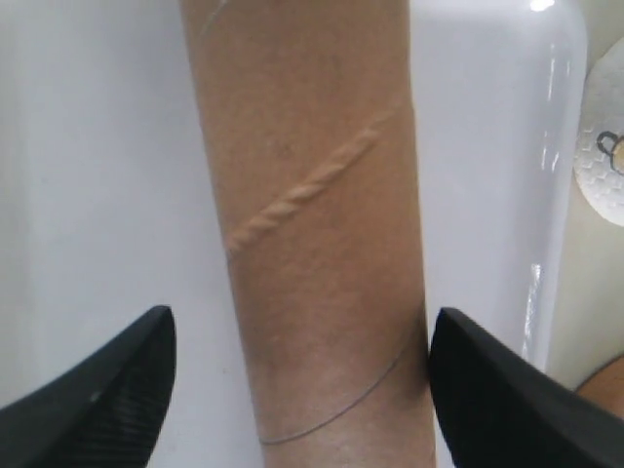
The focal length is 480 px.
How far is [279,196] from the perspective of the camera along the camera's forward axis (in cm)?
9.9

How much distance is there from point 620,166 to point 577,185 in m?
0.02

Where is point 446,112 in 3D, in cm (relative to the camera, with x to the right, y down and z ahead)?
(4.7, -3.6, 16.8)

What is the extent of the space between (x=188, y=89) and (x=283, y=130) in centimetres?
5.5

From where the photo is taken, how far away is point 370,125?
9.8 cm

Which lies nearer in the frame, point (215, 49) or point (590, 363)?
point (215, 49)

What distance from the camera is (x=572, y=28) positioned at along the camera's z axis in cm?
17.5

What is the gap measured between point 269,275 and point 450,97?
0.10m

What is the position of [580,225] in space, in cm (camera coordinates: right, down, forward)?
(11.1, 0.5, 19.9)

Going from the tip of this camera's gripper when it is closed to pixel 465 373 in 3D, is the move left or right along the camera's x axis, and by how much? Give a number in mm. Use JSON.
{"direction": "right", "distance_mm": 33}

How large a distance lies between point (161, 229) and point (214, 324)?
35 mm

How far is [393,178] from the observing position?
0.10 metres

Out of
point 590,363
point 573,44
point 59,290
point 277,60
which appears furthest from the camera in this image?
point 590,363

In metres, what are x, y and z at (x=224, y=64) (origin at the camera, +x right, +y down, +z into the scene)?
(-0.017, -0.030, 0.096)

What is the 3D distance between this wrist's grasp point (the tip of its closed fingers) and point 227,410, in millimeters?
59

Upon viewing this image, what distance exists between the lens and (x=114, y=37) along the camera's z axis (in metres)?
0.13

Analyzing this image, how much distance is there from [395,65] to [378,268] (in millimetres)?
43

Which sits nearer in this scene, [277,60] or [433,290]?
[277,60]

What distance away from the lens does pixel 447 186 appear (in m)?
0.17

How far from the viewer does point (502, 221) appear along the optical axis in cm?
18.5

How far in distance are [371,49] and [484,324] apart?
0.13 metres

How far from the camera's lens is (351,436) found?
11.1 centimetres

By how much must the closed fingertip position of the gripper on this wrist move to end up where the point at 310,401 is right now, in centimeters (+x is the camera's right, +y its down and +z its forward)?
(0.1, 1.1, -1.0)

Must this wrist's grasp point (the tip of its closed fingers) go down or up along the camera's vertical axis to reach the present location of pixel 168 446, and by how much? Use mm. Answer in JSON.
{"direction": "down", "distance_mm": 43}

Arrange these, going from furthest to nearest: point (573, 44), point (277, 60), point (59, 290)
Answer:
point (573, 44)
point (59, 290)
point (277, 60)

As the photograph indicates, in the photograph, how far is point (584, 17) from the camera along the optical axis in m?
0.18
